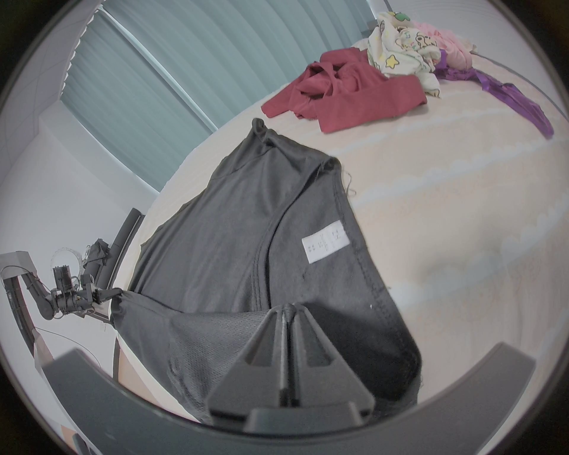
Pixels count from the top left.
If I'm looking through this camera, how far away is the surface at (235,290)? Round it. Answer in a sentence.
=> I'd estimate 13 cm.
How far into the scene is the surface at (304,89), counting from the camera? Round it. Tell me briefly.
=> 20 cm or so.
Relative to the camera, is the surface at (260,217) farther off than the surface at (330,354)? Reply YES or NO.
=> YES
Which one's further back, the surface at (335,256) or the surface at (164,199)? Tell me briefly.
=> The surface at (164,199).
How far into the scene is the surface at (383,342), counting from the camera? Round it. Tell me briefly.
=> Looks like 6 cm.
I need the actual distance from the surface at (260,217) to the surface at (330,354), not the on-screen one. Round it. Tell me briefly.
=> 13 cm or so.
